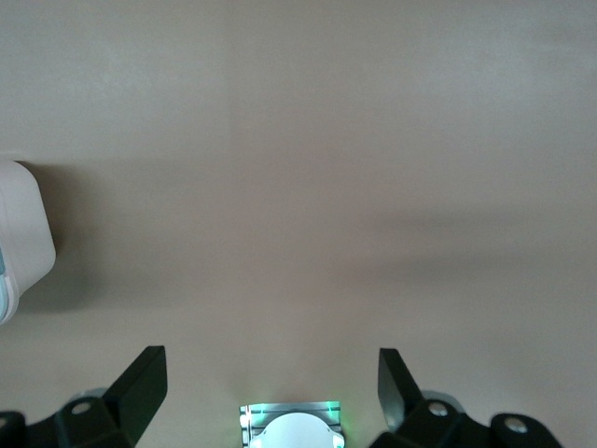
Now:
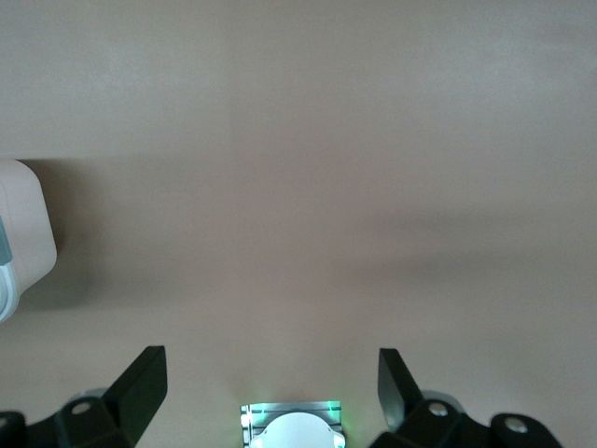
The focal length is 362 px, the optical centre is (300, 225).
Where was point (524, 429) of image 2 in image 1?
on the gripper
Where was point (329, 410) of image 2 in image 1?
[328, 410]
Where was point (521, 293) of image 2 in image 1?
[520, 293]
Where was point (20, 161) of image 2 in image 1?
[18, 162]
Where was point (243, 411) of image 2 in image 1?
[243, 411]
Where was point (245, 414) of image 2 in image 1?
[244, 415]
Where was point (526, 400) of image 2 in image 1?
[525, 400]
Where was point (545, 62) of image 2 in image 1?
[544, 62]
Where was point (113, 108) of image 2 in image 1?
[111, 109]
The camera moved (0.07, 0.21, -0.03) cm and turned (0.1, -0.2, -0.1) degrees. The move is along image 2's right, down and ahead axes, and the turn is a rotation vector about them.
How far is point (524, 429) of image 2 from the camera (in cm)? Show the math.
In image 1: it moves with the camera, so can't triangulate
Estimated depth ≈ 9.3 cm
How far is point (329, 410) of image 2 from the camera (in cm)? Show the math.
In image 1: (328, 410)
Lens distortion: small
Without the rotation = (328, 410) rotated by (-0.1, 0.2, 0.1) degrees = (329, 411)
Disparity in y = 411 − 410 = 1 px, too small to triangulate
Estimated depth ≈ 71.1 cm
